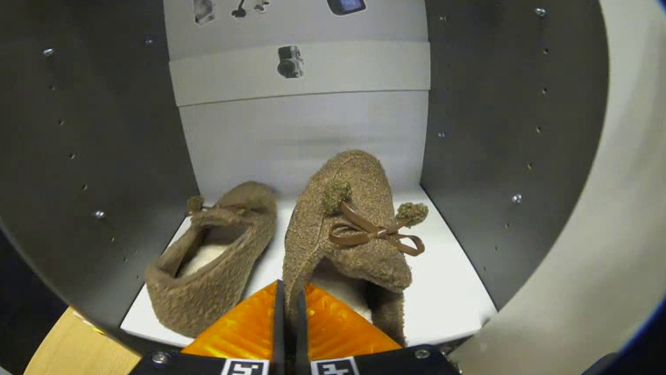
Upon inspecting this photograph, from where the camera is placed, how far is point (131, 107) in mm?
221

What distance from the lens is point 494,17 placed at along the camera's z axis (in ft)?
0.521

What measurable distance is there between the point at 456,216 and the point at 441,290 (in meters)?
0.099

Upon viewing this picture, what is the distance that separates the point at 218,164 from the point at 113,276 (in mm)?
234

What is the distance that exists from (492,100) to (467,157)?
77 millimetres

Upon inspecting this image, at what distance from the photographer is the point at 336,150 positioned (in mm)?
373

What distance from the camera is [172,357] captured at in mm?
64

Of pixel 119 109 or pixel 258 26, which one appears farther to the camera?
pixel 258 26

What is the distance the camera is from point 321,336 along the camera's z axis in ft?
0.314

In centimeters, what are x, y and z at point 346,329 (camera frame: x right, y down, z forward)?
(0.7, 6.4, 10.0)

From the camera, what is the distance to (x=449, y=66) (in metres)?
0.266

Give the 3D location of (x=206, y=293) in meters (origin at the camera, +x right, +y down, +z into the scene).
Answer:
(-0.081, 0.084, 0.167)

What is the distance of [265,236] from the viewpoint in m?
0.262

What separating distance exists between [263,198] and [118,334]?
222 millimetres

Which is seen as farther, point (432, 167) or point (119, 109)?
point (432, 167)

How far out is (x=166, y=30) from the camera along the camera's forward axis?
26.8 centimetres

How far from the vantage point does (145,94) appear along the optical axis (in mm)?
245

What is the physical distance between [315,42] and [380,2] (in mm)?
105

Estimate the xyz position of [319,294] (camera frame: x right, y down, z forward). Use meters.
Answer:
(-0.005, 0.061, 0.132)

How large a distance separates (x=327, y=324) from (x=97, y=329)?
0.199m

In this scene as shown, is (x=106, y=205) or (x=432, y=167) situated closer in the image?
(x=106, y=205)

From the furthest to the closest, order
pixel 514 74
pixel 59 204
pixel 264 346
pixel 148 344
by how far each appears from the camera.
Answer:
pixel 148 344
pixel 514 74
pixel 59 204
pixel 264 346

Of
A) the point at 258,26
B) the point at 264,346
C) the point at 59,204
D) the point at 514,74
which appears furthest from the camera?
the point at 258,26
